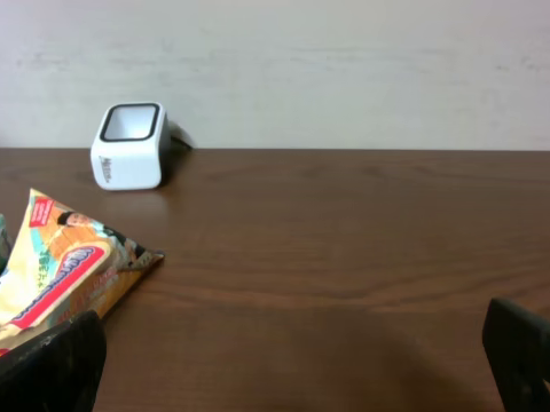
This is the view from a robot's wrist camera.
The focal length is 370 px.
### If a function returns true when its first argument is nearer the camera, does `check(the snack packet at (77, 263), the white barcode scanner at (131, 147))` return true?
yes

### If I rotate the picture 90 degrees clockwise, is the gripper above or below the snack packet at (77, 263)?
below

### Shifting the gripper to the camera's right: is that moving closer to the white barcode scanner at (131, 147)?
no

